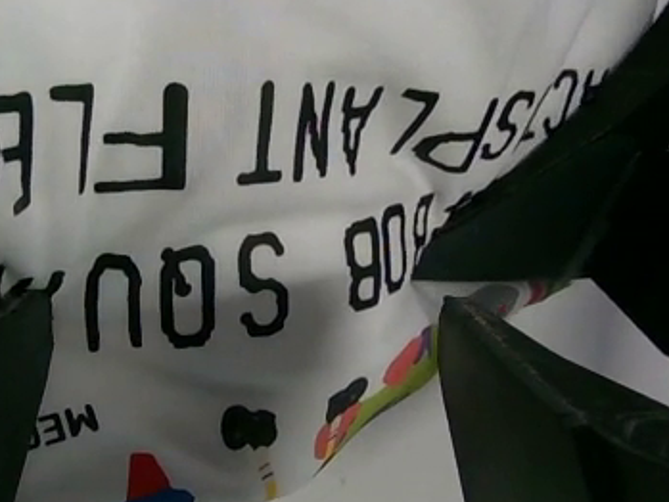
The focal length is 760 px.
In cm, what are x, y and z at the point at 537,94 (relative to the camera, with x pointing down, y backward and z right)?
(-4.1, -20.2, 5.3)

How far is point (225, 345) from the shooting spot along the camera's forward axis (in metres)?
0.160

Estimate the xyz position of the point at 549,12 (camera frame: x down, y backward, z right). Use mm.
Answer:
(-58, -186, 52)

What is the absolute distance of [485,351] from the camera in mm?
119

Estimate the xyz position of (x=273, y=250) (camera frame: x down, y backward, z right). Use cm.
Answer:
(0.0, -15.9, -1.3)

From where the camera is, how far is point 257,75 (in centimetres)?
14.1

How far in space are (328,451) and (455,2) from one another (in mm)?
112

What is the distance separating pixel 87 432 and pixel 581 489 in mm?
103

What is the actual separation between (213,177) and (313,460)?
0.082 metres

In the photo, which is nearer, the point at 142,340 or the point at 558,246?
the point at 142,340

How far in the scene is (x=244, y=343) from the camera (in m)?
0.162

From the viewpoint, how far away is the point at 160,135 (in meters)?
0.133

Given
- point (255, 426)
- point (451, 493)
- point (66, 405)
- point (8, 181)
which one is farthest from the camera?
point (451, 493)

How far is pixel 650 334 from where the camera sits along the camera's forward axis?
0.791 ft

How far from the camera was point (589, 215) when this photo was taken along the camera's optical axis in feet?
0.791

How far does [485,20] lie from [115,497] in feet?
0.435

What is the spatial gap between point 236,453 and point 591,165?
5.19 inches

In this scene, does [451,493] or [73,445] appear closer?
[73,445]

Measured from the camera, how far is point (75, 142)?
12.1cm

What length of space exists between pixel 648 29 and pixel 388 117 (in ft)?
0.360

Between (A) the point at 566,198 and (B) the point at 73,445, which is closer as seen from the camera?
(B) the point at 73,445

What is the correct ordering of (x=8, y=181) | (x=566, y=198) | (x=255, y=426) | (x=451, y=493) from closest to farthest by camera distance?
(x=8, y=181)
(x=255, y=426)
(x=566, y=198)
(x=451, y=493)

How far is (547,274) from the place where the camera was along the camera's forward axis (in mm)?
250
